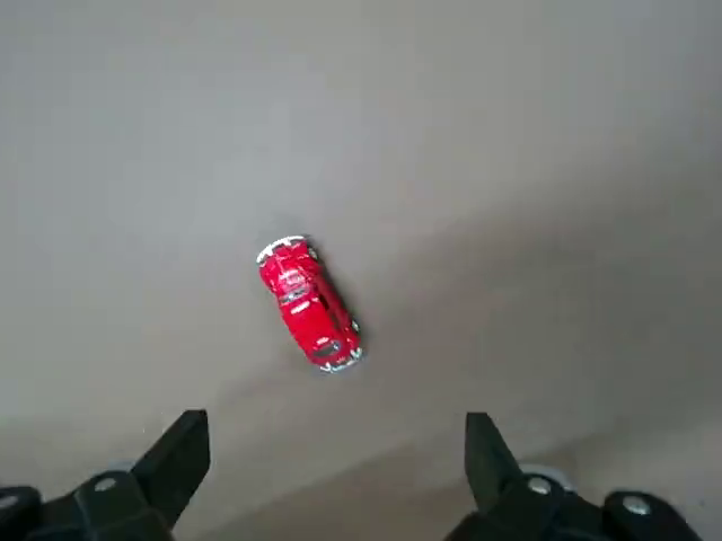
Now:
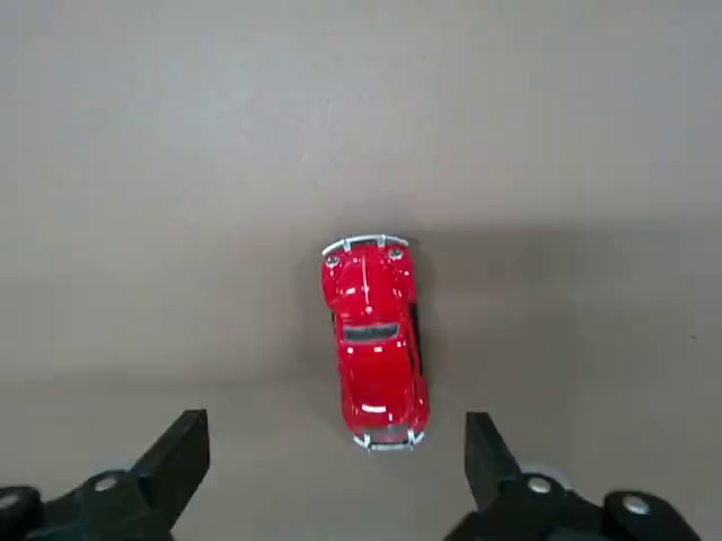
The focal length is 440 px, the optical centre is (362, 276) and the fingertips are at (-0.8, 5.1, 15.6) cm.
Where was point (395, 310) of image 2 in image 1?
[304, 277]
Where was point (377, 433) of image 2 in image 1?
[327, 357]
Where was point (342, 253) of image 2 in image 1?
[268, 257]
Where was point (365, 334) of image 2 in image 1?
[292, 297]
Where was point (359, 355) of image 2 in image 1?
[294, 311]
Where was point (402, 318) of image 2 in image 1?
[310, 280]
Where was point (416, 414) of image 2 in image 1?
[348, 337]
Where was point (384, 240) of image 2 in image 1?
[289, 240]
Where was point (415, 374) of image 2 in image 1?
[332, 311]
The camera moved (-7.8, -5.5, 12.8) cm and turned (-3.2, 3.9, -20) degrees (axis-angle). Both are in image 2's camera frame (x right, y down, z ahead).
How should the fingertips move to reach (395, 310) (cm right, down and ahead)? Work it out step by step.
In image 1: (304, 277)
Lens distortion: small
Corrected for the turn = (304, 277) rotated by (3.2, -3.9, 20) degrees = (281, 227)
Disparity in x = 281 − 395 = -114 px
Pixels from centre = 281 − 362 = -81 px
Depth = (focal length × move right − pixels from centre × move ahead) / disparity = (440 × (-7.8) − (-81) × 12.8) / (-114) = (-3432 − (-1036.8)) / (-114) = -2395.2 / (-114) = 21.0 cm
Right of the camera = (x − centre x) × depth / focal length = (395 − 362) × 21.0 / 440 = 1.6 cm
Down from the camera = (y − centre y) × depth / focal length = (310 − 276) × 21.0 / 440 = 1.6 cm
Offset = (right, down, depth) − fingertips = (1.6, 1.6, 21.0) − (-0.8, 5.1, 15.6) = (2.4, -3.5, 5.4) cm
Between the fingers? no
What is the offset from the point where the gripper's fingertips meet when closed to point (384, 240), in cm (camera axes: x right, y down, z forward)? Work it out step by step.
In image 1: (289, 240)
Lens distortion: small
Corrected for the turn = (289, 240) rotated by (3.2, -3.9, 20) degrees = (279, 186)
Disparity in x = 279 − 384 = -105 px
Pixels from centre = 279 − 362 = -83 px
Depth = (focal length × move right − pixels from centre × move ahead) / disparity = (440 × (-7.8) − (-83) × 12.8) / (-105) = (-3432 − (-1062.4)) / (-105) = -2369.6 / (-105) = 22.6 cm
Right of the camera = (x − centre x) × depth / focal length = (384 − 362) × 22.6 / 440 = 1.1 cm
Down from the camera = (y − centre y) × depth / focal length = (240 − 276) × 22.6 / 440 = -1.8 cm
Offset = (right, down, depth) − fingertips = (1.1, -1.8, 22.6) − (-0.8, 5.1, 15.6) = (1.9, -6.9, 7.0) cm
Between the fingers? no
